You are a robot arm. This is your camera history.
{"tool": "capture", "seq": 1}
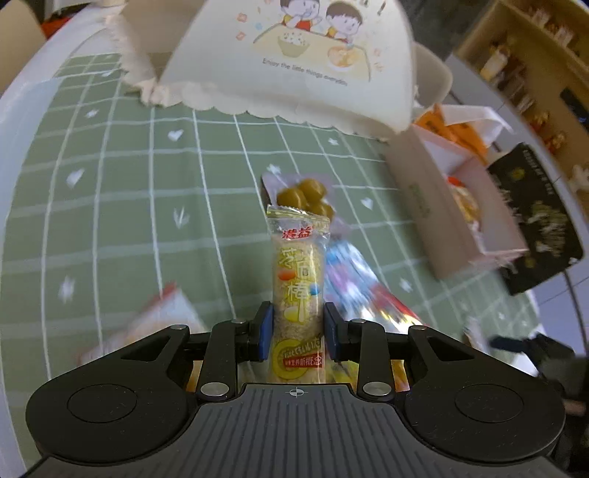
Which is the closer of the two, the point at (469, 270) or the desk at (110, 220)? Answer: desk at (110, 220)
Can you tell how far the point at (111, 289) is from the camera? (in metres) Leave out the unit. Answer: 0.157
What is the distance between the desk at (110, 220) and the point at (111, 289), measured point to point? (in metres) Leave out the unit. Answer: 0.056
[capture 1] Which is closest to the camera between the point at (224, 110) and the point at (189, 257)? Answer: point at (189, 257)
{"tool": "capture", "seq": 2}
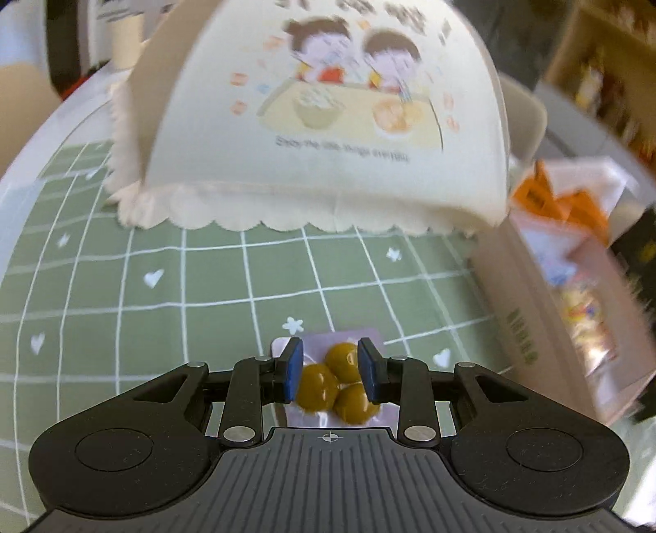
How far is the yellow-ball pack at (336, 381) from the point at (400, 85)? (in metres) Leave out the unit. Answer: 0.250
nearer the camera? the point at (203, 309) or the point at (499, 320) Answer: point at (203, 309)
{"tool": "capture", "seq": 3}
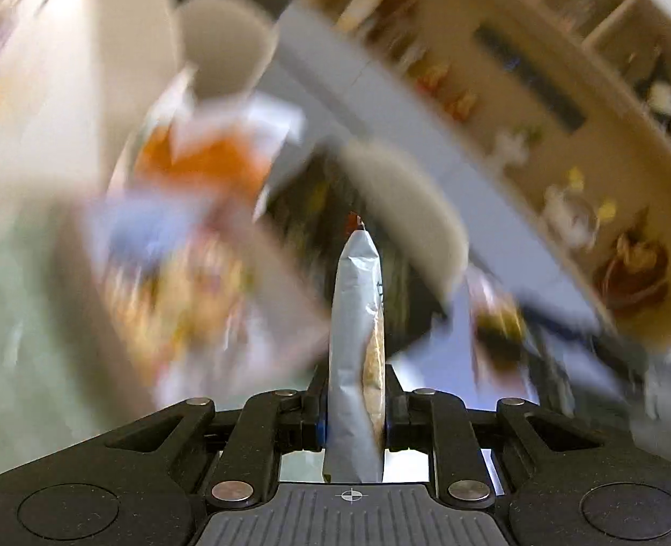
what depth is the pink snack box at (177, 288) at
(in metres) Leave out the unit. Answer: 0.346
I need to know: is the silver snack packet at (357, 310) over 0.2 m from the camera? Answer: No.
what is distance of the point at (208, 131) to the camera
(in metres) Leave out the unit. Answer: 0.398
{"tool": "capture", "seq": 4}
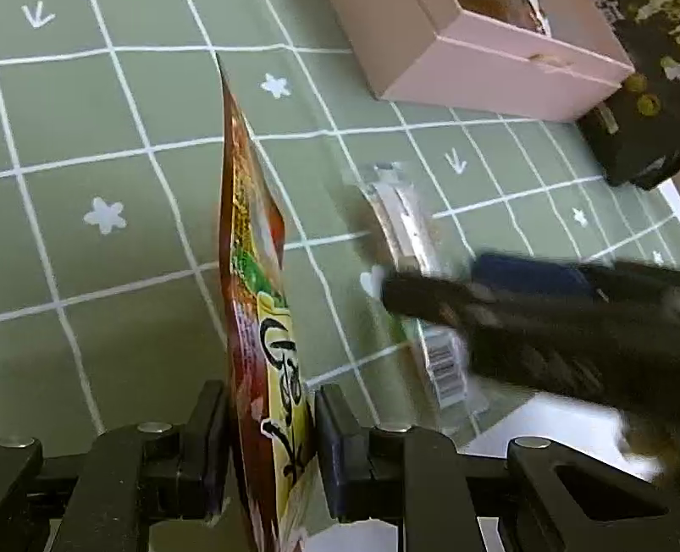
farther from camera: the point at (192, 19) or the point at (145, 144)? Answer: point at (192, 19)
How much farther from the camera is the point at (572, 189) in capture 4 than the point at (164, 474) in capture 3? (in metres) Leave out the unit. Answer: 0.334
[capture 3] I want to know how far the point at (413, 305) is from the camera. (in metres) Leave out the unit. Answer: 0.379
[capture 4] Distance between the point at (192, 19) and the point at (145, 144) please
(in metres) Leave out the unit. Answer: 0.081
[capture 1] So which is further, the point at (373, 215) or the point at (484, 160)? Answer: point at (484, 160)
